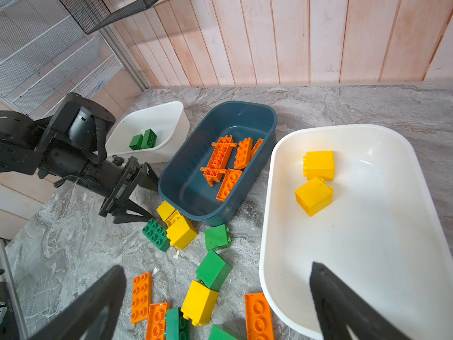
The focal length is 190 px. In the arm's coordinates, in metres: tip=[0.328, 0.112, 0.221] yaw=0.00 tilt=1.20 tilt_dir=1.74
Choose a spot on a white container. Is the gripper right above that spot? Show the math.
White container: pixel (374, 236)
Going straight down, the gripper lands at: (267, 305)
Offset right in the image ≈ 0.139 m
Offset up in the image ≈ 0.068 m
Image right, in the arm's axes = (cos(yaw), sin(yaw)) = (cos(0.00), sin(0.00)) = (1.000, 0.000)
Image up, in the arm's axes = (-sin(yaw), cos(yaw)) = (0.000, 1.000)
Move = offset right × image right + offset up × image up = 0.139 × (1.000, 0.000) + 0.068 × (0.000, 1.000) = (0.139, 0.068) m
Goal = tip + move = (0.328, 0.112) + (0.139, 0.068) = (0.467, 0.180) m
Length of the move = √(0.139² + 0.068²) = 0.155 m
Lined up (within 0.02 m)? 0.155 ≥ 0.02, so no
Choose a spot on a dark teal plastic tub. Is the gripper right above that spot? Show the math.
Dark teal plastic tub: pixel (242, 119)
Going straight down, the gripper lands at: (267, 305)
Offset right in the image ≈ -0.001 m
Offset up in the image ≈ 0.326 m
Image right, in the arm's axes = (cos(yaw), sin(yaw)) = (cos(0.00), sin(0.00)) = (1.000, 0.000)
Image up, in the arm's axes = (-sin(yaw), cos(yaw)) = (0.000, 1.000)
Move = offset right × image right + offset up × image up = -0.001 × (1.000, 0.000) + 0.326 × (0.000, 1.000) = (-0.001, 0.326) m
Goal = tip + move = (0.328, 0.112) + (-0.001, 0.326) = (0.327, 0.438) m
Length of the move = √((-0.001)² + 0.326²) = 0.326 m
Lined up (within 0.02 m)? 0.326 ≥ 0.02, so no
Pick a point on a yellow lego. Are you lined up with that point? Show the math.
Yellow lego: pixel (318, 167)
Going straight down, the gripper lands at: (267, 305)
Offset right in the image ≈ 0.103 m
Offset up in the image ≈ 0.163 m
Image right, in the arm's axes = (cos(yaw), sin(yaw)) = (cos(0.00), sin(0.00)) = (1.000, 0.000)
Image up, in the arm's axes = (-sin(yaw), cos(yaw)) = (0.000, 1.000)
Move = offset right × image right + offset up × image up = 0.103 × (1.000, 0.000) + 0.163 × (0.000, 1.000) = (0.103, 0.163) m
Goal = tip + move = (0.328, 0.112) + (0.103, 0.163) = (0.431, 0.275) m
Length of the move = √(0.103² + 0.163²) = 0.193 m
Lined up (within 0.02 m)? 0.193 ≥ 0.02, so no
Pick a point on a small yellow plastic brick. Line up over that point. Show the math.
Small yellow plastic brick: pixel (314, 194)
Going straight down, the gripper lands at: (267, 305)
Offset right in the image ≈ 0.085 m
Offset up in the image ≈ 0.122 m
Image right, in the arm's axes = (cos(yaw), sin(yaw)) = (cos(0.00), sin(0.00)) = (1.000, 0.000)
Image up, in the arm's axes = (-sin(yaw), cos(yaw)) = (0.000, 1.000)
Move = offset right × image right + offset up × image up = 0.085 × (1.000, 0.000) + 0.122 × (0.000, 1.000) = (0.085, 0.122) m
Goal = tip + move = (0.328, 0.112) + (0.085, 0.122) = (0.413, 0.234) m
Length of the move = √(0.085² + 0.122²) = 0.149 m
Lined up to begin with (within 0.02 m)? 0.149 ≥ 0.02, so no
